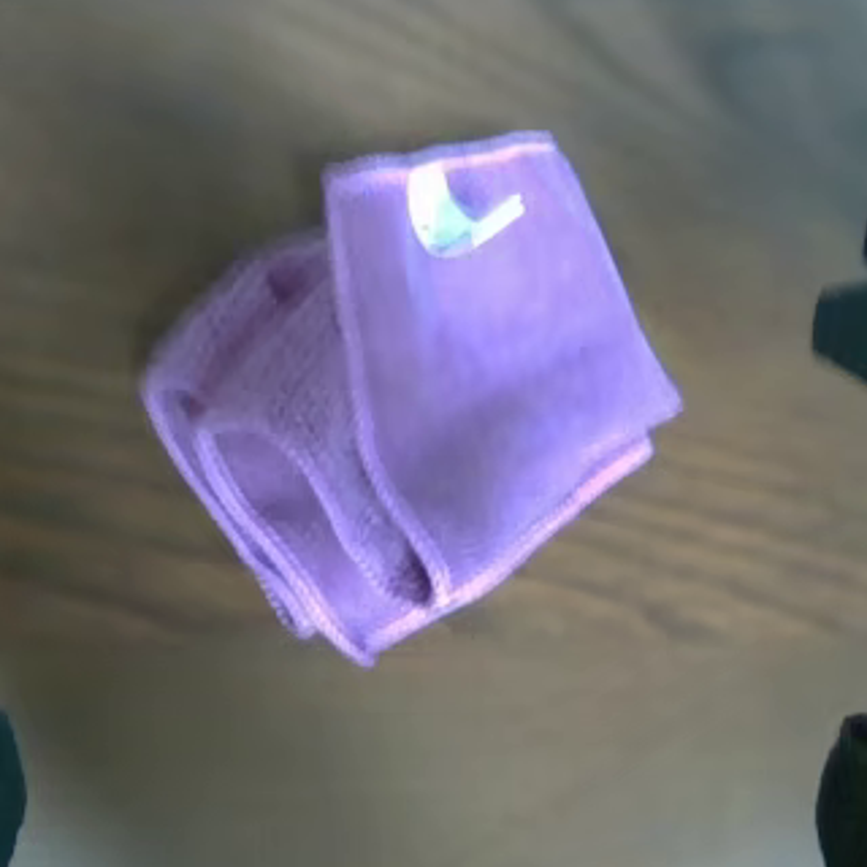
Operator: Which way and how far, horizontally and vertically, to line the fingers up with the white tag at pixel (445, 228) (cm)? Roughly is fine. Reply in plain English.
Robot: Approximately 1cm right and 2cm up.
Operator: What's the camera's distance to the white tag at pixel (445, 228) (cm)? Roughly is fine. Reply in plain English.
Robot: Around 25cm.
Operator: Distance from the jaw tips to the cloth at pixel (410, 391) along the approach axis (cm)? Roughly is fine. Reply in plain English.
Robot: Estimated 14cm.
